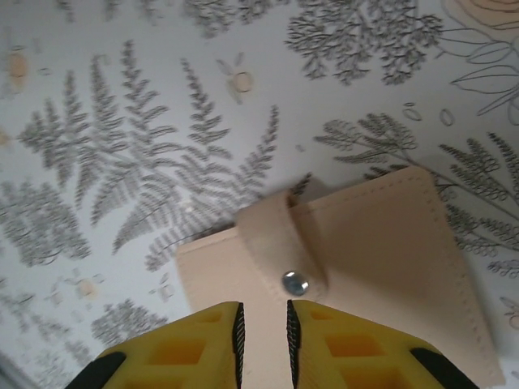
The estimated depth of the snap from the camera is 11.5 centimetres.
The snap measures 1.0 centimetres across.
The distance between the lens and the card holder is 10.7 centimetres.
